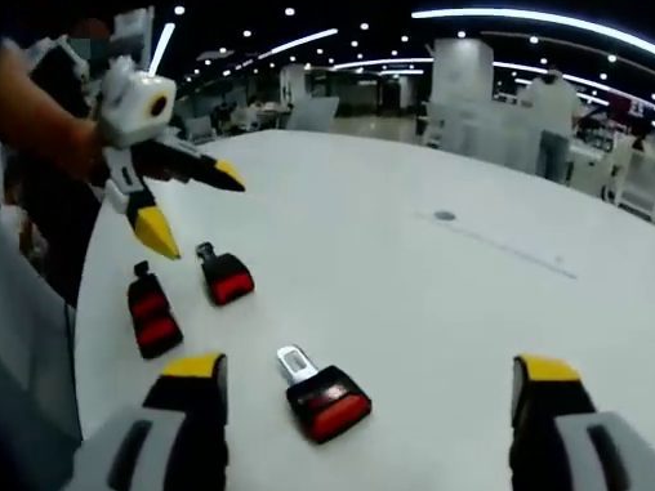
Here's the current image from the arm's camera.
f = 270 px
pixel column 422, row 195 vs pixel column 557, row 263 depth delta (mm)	249
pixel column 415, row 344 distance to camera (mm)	234
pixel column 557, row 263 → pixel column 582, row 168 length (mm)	2548
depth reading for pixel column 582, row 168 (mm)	1655
